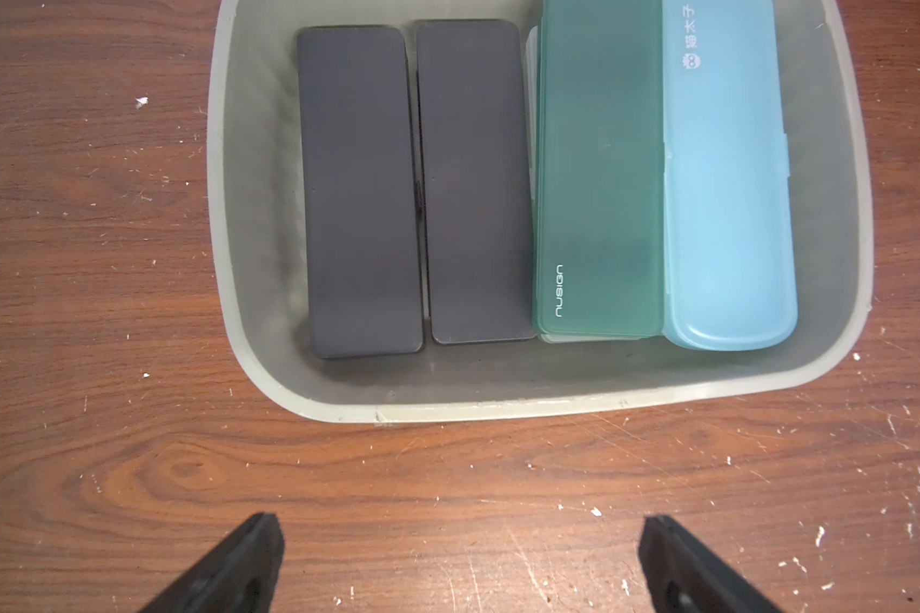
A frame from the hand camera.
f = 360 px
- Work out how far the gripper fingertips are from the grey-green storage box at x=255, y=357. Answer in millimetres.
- Around 140 millimetres.
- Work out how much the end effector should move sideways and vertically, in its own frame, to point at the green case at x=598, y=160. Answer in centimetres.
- 8.2 centimetres to the right, 6.3 centimetres up.
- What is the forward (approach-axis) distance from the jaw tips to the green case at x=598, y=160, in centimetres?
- Around 16.5 centimetres.
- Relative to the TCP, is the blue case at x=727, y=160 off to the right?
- Yes.
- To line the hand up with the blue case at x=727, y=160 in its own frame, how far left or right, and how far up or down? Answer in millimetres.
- 162 millimetres to the right, 63 millimetres up.
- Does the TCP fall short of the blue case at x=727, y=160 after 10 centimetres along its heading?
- Yes.
